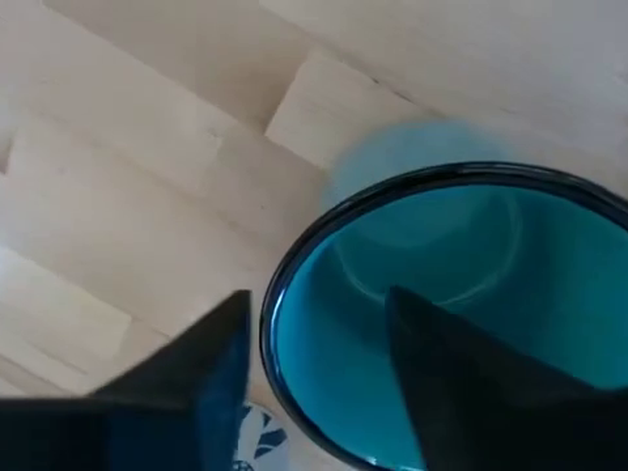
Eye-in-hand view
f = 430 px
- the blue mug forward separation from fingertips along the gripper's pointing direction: 6.2 centimeters
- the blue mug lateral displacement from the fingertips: right by 9.5 centimeters
